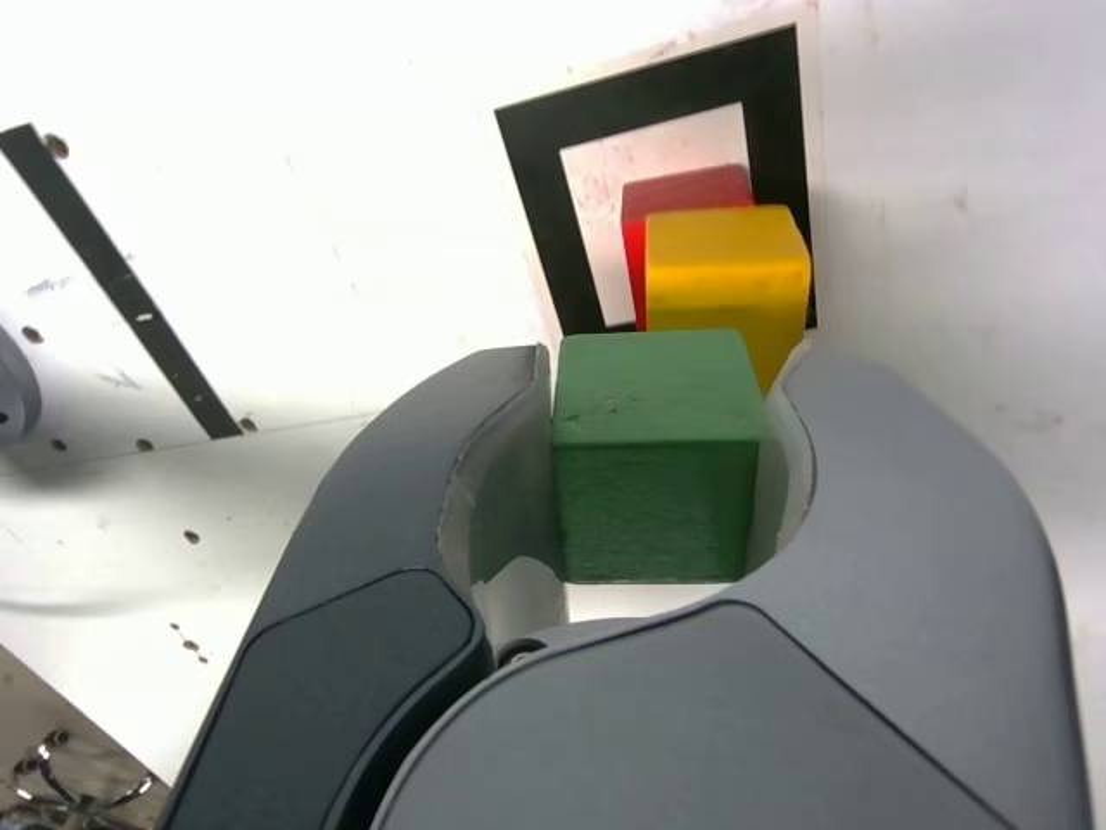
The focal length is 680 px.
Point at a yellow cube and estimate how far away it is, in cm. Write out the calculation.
Location: (731, 267)
Edge pixels: (647, 299), (807, 299)
Size in pixels = 807 - 647 = 160 px
Actual size ≈ 3.9 cm
Depth = focal length × actual size / size in pixels = 680 × 3.9 / 160 = 16.6 cm
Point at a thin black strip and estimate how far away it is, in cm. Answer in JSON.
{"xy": [159, 332], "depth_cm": 30.0}
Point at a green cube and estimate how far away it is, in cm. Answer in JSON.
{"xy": [659, 410], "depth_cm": 11.0}
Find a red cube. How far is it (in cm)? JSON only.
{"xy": [709, 189], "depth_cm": 21.5}
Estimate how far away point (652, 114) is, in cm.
22.1
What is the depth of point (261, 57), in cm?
22.6
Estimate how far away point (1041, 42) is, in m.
0.20
